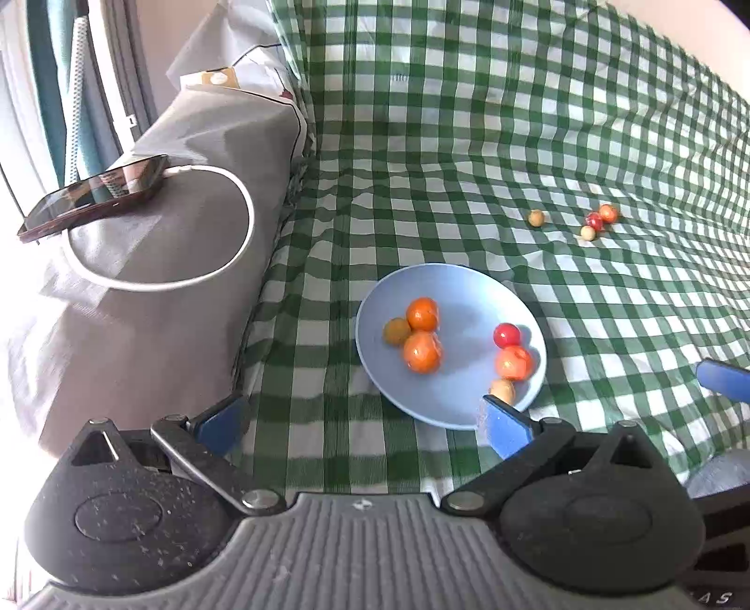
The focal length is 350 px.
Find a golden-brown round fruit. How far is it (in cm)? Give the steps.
Location: (397, 329)
Opposite edges: (387, 343), (405, 319)
Apparent span = √((405 − 387)² + (343 − 319)²) = 30 px
Physical span ≈ 2.9 cm
Depth = focal length × physical span / apparent span = 350 × 2.9 / 30 = 33.8 cm
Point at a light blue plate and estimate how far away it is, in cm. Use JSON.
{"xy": [472, 301], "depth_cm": 37.3}
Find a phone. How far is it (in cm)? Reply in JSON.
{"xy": [108, 194], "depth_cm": 20.9}
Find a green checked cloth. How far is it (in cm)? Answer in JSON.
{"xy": [454, 119], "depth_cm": 54.5}
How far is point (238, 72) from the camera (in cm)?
45.2
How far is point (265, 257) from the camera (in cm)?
35.5
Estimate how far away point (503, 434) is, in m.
0.110
